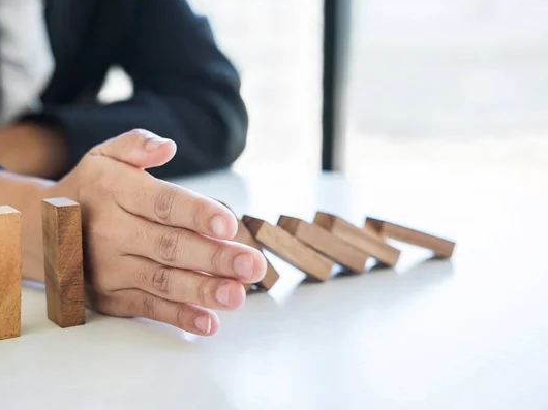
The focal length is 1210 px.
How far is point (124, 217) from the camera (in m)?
0.701
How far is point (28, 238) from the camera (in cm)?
76.0
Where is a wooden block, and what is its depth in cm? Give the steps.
Position in the image: (1, 273)
Edges: (1, 207), (1, 339)
Size in the image = 339 - 207 = 132 px
Real size ~ 7.3 cm
Distance from the camera = focal length * real size / size in the image = 1210 * 7.3 / 132 = 66.9 cm
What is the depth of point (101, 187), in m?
0.714
